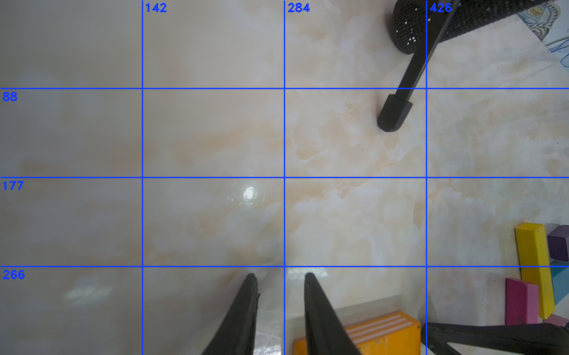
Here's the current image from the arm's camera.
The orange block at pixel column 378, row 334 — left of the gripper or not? No
